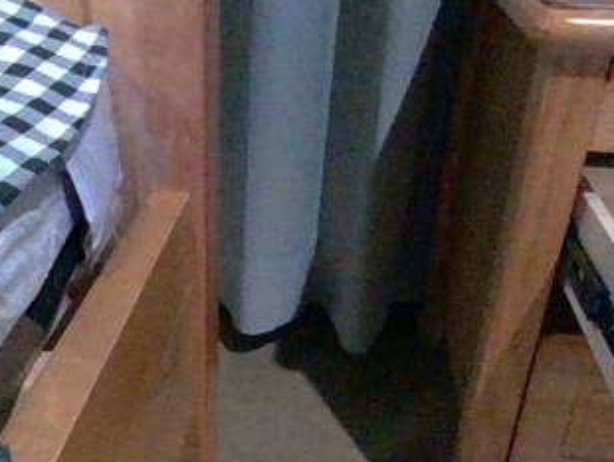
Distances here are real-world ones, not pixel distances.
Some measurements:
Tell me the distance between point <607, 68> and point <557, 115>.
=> 1.5 inches
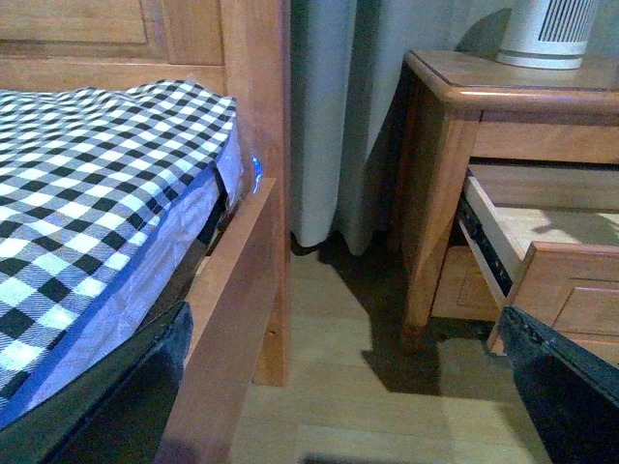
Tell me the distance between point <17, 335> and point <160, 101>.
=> 10.3 inches
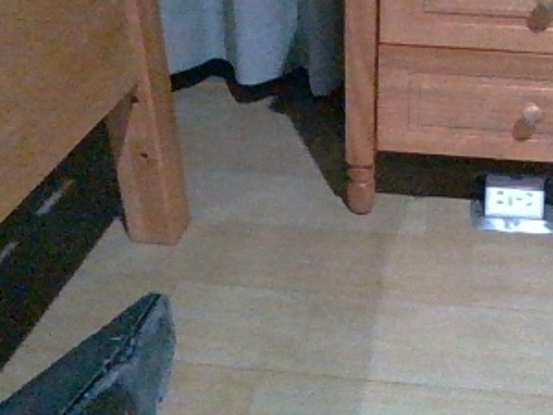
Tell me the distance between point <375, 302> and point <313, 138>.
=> 15.8 inches
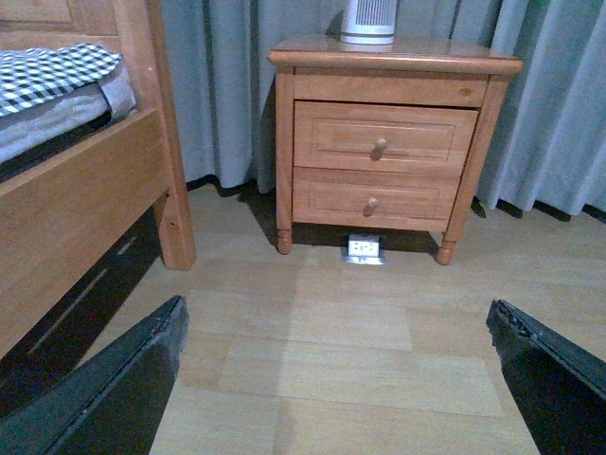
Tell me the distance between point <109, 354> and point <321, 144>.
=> 30.6 inches
